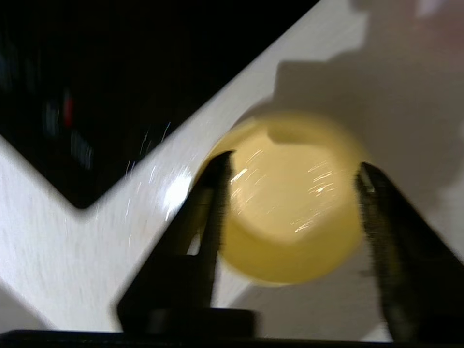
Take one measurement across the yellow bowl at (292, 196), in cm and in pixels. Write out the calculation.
Actual span ~ 13.1 cm
Edges: (283, 112), (303, 282)
Span in pixels = sqrt((303 - 283)**2 + (282 - 112)**2) = 171 px
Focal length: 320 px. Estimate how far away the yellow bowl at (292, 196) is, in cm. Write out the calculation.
Distance from the camera = focal length * actual span / span in pixels = 320 * 13.1 / 171 = 24.5 cm
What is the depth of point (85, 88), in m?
0.244
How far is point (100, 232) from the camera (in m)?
0.273
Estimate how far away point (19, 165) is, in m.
0.260
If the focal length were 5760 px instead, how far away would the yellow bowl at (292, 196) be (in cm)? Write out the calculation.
Distance from the camera = focal length * actual span / span in pixels = 5760 * 13.1 / 171 = 441.3 cm
